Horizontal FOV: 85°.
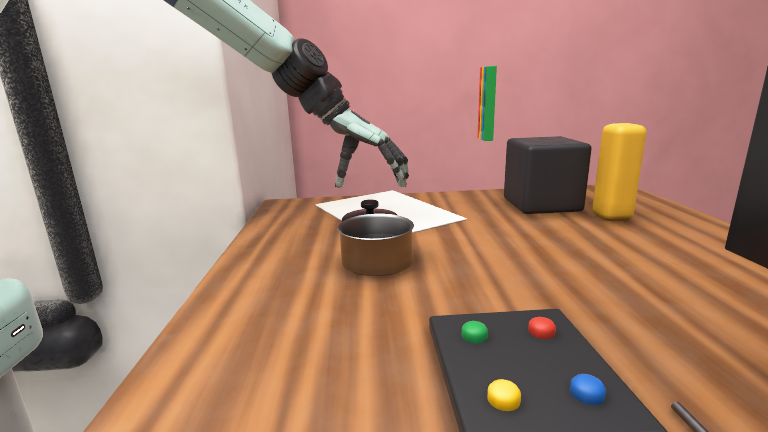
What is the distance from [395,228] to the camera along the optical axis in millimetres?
682

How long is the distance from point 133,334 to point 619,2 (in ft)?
5.824

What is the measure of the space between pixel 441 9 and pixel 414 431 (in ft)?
4.591

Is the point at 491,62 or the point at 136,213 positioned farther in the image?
the point at 491,62

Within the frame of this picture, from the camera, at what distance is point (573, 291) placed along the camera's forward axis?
54.6cm

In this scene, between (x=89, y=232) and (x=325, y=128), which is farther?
(x=325, y=128)

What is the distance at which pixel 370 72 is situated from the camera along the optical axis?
4.810ft

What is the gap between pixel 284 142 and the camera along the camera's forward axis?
1.375 m

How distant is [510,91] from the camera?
4.971 feet

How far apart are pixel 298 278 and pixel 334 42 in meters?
1.069

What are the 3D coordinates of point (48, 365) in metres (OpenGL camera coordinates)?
(-0.695, -0.309, -0.868)

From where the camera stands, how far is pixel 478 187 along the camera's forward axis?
5.310 ft

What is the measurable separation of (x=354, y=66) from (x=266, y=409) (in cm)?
129.1

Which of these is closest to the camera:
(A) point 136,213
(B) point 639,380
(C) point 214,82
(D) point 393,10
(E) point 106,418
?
(E) point 106,418

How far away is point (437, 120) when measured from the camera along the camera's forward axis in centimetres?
153.1

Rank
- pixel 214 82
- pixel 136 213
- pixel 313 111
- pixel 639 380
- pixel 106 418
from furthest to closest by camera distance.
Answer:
pixel 136 213 → pixel 214 82 → pixel 313 111 → pixel 639 380 → pixel 106 418

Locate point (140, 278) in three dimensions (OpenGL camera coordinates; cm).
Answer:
(-52.5, -13.5, -90.4)

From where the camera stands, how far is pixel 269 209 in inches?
37.27

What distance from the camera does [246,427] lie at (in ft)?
1.137

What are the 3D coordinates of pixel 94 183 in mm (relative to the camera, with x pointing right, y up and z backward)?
(-577, 65, -836)

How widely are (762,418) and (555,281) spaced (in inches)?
10.11

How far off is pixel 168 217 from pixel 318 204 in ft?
1.020

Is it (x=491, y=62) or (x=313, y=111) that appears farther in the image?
(x=491, y=62)
